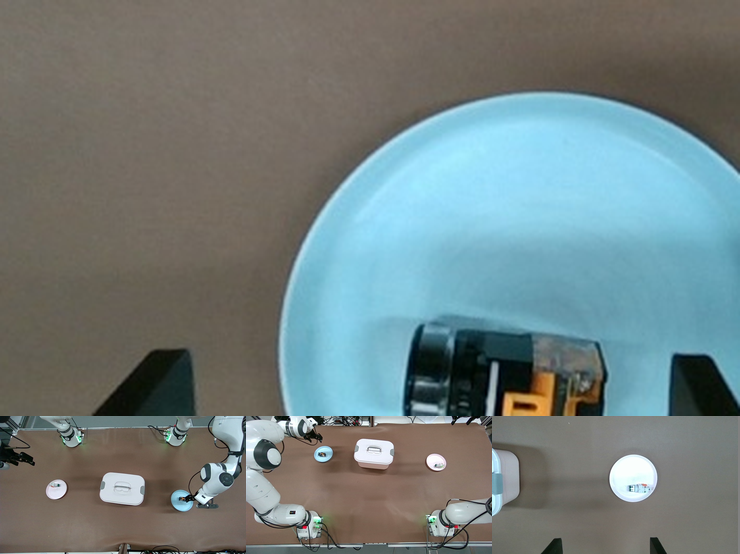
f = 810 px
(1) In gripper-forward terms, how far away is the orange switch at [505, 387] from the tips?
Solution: 98 millimeters.
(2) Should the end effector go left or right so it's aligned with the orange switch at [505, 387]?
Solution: Right.
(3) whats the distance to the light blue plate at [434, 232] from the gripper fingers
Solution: 132 millimeters.
